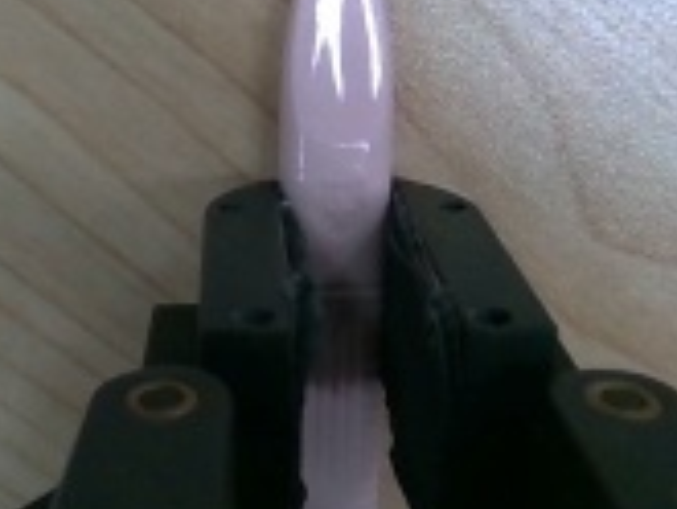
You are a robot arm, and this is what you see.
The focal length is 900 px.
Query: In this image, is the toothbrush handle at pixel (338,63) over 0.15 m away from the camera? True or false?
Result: False
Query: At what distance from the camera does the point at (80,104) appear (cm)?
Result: Approx. 10.5 cm
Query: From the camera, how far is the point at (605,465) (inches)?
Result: Approx. 2.6 in
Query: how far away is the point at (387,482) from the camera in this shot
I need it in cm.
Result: Approx. 10.0 cm
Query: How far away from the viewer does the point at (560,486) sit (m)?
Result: Approx. 0.071 m
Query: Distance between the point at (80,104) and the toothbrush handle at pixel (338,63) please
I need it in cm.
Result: Approx. 3.6 cm
